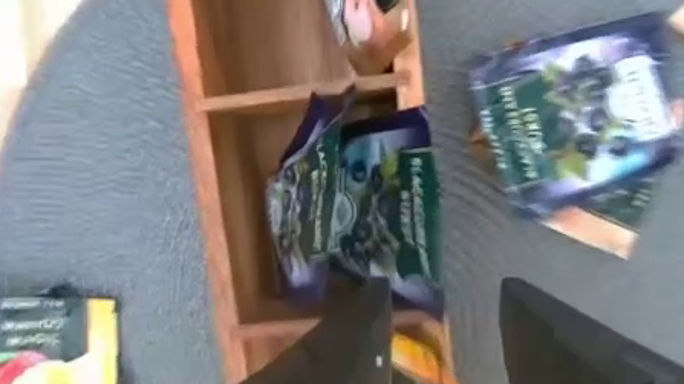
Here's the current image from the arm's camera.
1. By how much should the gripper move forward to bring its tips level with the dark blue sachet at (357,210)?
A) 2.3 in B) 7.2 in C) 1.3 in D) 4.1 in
A
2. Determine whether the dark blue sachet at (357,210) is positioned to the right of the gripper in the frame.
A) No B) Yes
A
